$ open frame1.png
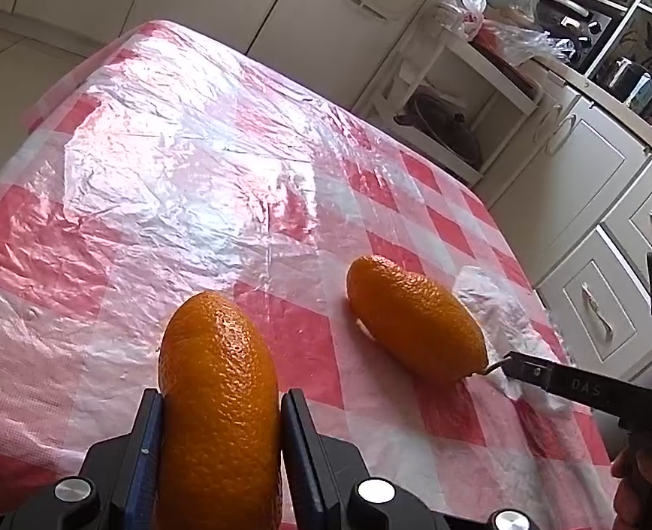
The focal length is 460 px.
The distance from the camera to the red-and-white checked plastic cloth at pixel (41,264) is 14.4 centimeters.
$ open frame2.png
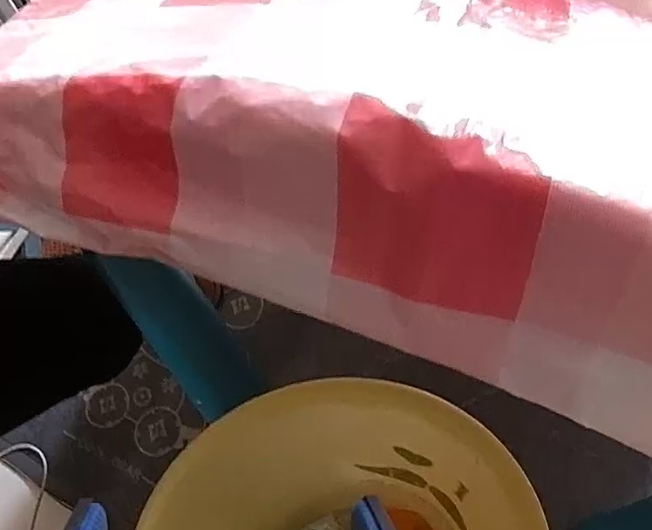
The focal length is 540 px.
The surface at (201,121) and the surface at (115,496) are 48.7 centimeters apart.
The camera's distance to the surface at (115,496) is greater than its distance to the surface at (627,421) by 36.8 centimeters.
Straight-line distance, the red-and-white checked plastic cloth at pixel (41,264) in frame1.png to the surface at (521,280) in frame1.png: 49.0 centimeters.
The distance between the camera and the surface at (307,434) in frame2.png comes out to 31.2 centimeters.
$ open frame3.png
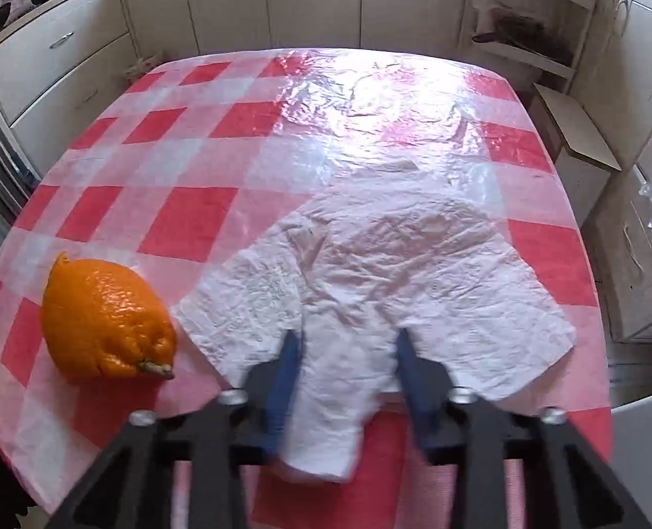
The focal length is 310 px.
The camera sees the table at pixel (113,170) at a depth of 21.2 centimeters.
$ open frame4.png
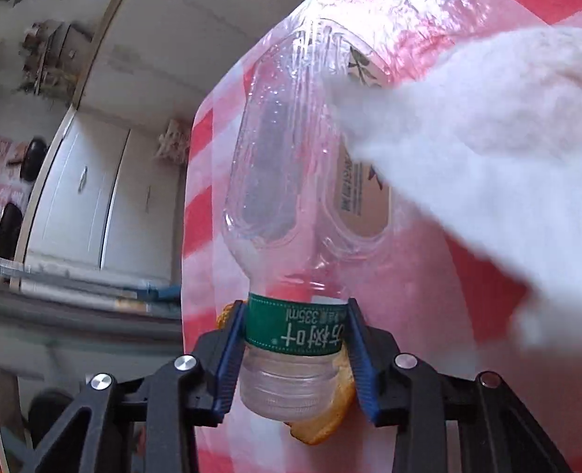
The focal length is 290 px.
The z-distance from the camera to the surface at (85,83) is 95.4 centimeters.
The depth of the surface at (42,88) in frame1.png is 95.2 centimeters.
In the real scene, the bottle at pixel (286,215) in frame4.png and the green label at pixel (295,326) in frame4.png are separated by 4.1 centimeters, point to point.
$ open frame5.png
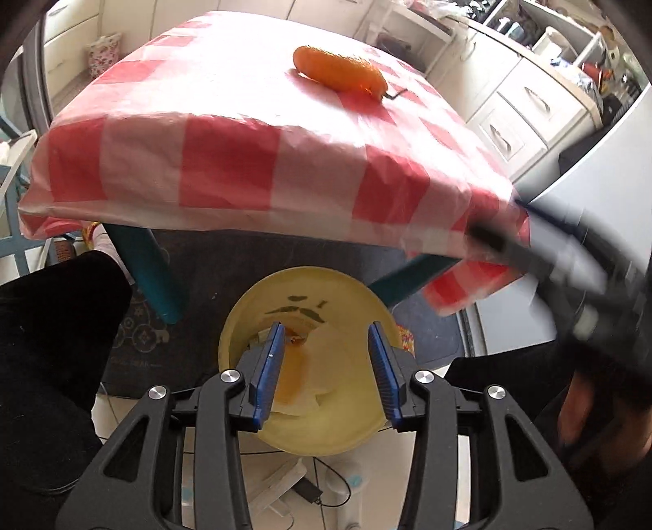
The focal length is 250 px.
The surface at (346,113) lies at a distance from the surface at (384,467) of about 63.0 centimeters.
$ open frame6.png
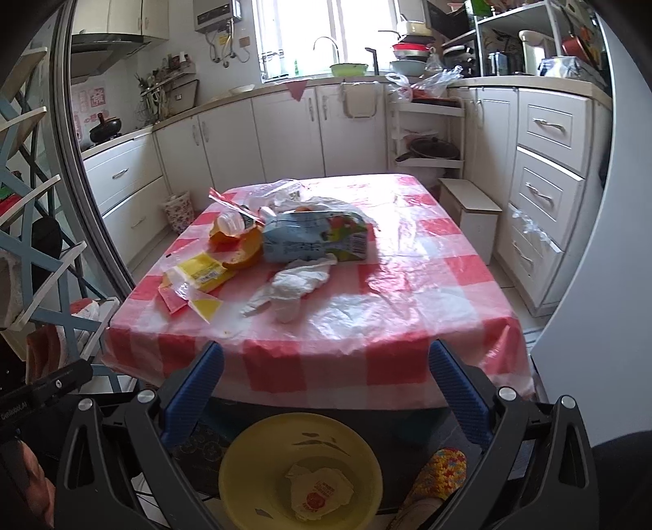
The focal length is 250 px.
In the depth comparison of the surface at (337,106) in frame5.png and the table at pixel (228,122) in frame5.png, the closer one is the table at pixel (228,122) in frame5.png.
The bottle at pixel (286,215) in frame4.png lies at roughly 10.6 centimeters from the camera.
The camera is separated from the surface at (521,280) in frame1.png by 50.5 centimeters.
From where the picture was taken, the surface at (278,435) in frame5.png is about 21.6 centimeters away.
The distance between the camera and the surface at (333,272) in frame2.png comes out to 15.4 centimeters.
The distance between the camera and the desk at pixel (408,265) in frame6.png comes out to 28.6 centimeters.
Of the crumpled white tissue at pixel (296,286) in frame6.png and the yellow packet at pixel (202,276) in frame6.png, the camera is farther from the yellow packet.
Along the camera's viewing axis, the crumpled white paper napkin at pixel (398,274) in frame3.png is 13.7 centimeters out.
